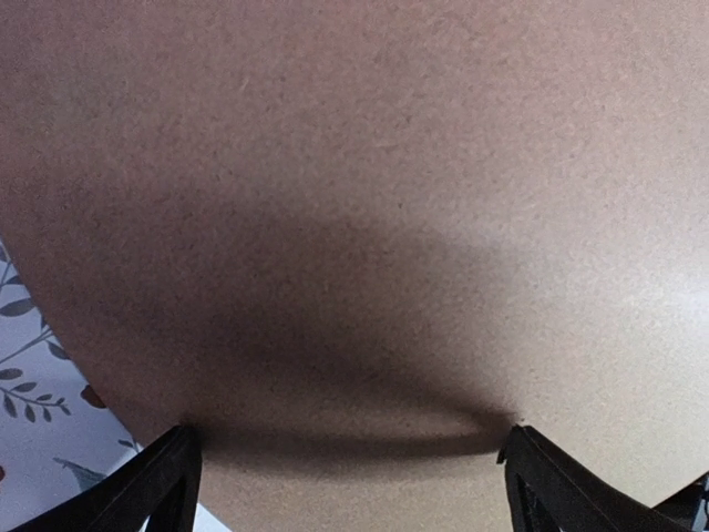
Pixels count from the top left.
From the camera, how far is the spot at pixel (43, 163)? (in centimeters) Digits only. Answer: 6.7
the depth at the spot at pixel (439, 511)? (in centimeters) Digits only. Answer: 9.9
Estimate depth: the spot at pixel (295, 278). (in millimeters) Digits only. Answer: 76
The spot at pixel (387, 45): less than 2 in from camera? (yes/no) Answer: no
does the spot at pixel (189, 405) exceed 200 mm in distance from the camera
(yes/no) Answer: no
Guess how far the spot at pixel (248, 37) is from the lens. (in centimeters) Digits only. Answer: 6.1
